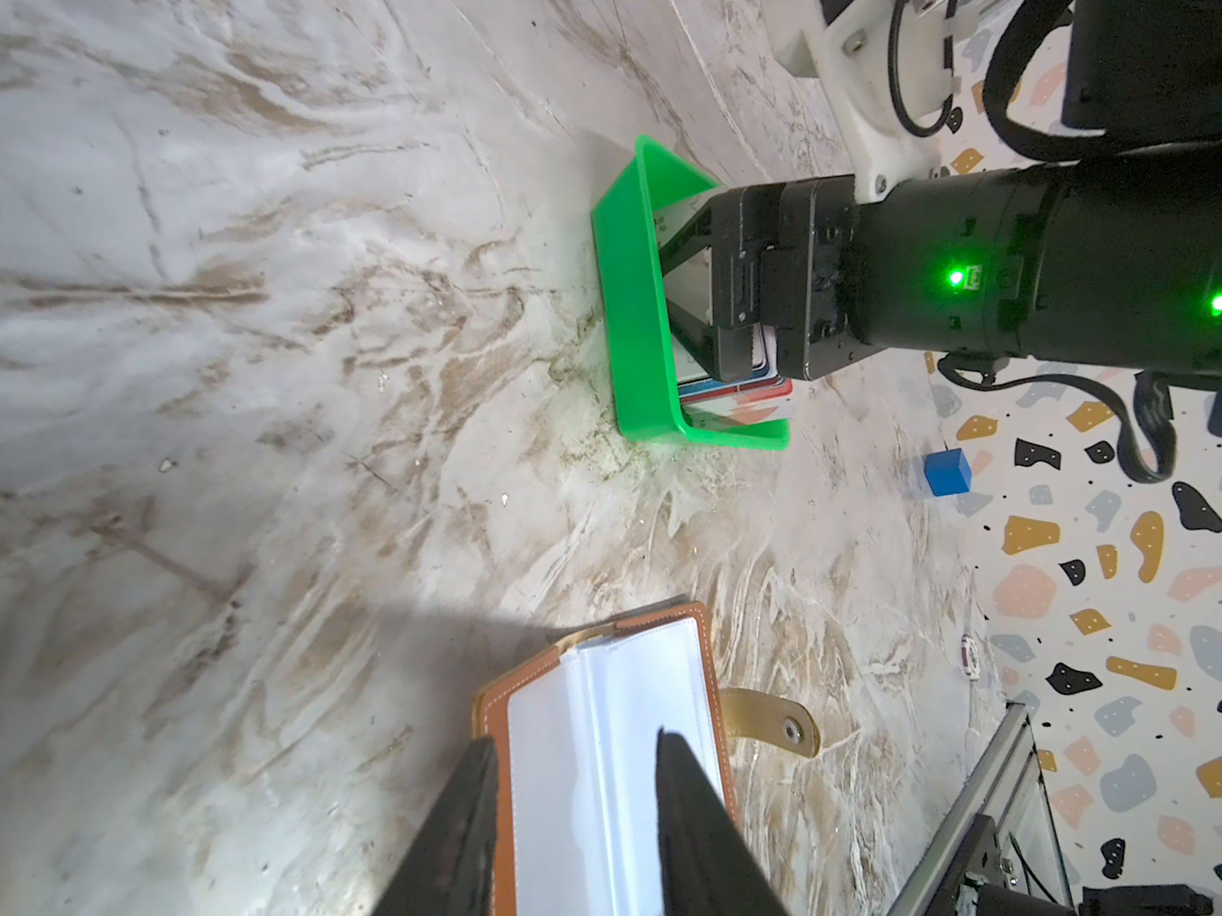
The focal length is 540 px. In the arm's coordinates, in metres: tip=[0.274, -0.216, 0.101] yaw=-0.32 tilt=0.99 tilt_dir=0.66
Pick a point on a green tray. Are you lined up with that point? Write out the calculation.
Green tray: pixel (636, 290)
Going straight down, the gripper lands at: (368, 725)
Error right in the image ≈ 0.089 m
Error up in the image ≈ 0.161 m
Image right, in the arm's axes = (cos(yaw), sin(yaw)) = (cos(-0.32), sin(-0.32)) = (0.949, -0.315)
Image up, in the arm's axes = (-sin(yaw), cos(yaw)) = (0.315, 0.949)
Move = error right × image right + error up × image up = 0.089 × (0.949, -0.315) + 0.161 × (0.315, 0.949) = (0.135, 0.125) m
Target = tip + move = (0.274, -0.216) + (0.135, 0.125) = (0.409, -0.091) m
Distance to move = √(0.135² + 0.125²) = 0.184 m
Lined up (within 0.02 m)? 0.184 ≥ 0.02, so no
